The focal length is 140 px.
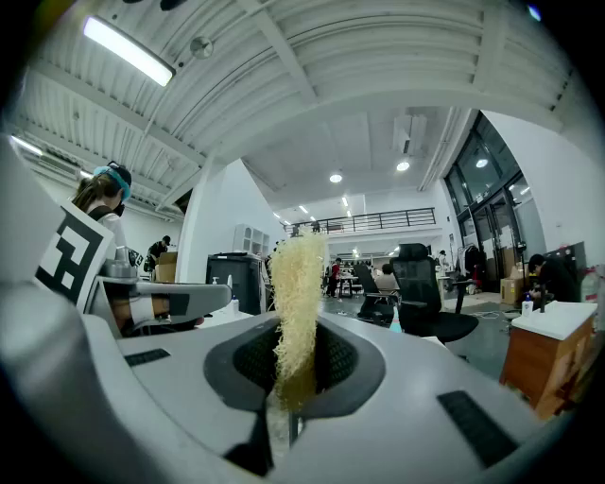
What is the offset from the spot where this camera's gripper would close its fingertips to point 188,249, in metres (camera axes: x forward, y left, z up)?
(1.281, 1.297, -0.054)

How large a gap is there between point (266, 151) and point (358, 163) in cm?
388.9

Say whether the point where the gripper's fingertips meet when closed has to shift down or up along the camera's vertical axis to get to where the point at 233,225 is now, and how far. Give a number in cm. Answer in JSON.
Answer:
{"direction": "up", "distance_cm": 37.9}

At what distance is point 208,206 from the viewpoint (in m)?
1.652

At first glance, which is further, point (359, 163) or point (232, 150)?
point (359, 163)

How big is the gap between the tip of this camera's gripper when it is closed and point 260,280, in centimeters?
185.5

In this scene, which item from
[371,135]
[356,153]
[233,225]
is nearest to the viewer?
[233,225]

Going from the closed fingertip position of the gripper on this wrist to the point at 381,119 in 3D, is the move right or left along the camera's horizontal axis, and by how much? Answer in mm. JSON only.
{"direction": "right", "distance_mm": 2594}

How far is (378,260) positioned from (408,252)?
17.758 ft

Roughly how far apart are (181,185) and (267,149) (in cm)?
394.2

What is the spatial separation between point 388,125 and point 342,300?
6120 mm

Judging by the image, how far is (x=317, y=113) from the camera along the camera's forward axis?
3.937ft

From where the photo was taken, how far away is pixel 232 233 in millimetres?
2984

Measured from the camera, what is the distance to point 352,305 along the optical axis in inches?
139.31

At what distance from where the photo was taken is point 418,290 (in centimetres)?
105.2

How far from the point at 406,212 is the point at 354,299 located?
4464mm

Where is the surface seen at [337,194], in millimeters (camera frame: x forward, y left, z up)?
(6765, -1745, 2261)

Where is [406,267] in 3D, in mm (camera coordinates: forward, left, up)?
(1192, -1014, -275)

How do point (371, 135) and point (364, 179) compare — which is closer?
point (371, 135)

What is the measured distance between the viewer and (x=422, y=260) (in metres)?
1.198

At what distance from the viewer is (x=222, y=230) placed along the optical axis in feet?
8.936

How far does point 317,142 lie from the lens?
4.707 metres

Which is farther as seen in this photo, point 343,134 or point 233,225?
point 343,134

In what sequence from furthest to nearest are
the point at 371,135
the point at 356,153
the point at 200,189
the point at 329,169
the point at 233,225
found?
1. the point at 329,169
2. the point at 356,153
3. the point at 371,135
4. the point at 233,225
5. the point at 200,189

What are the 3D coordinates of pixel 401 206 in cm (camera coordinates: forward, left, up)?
(565.4, -454.9, 152.3)

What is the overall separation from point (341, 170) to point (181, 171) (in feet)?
19.433

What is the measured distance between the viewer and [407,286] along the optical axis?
1.093 meters
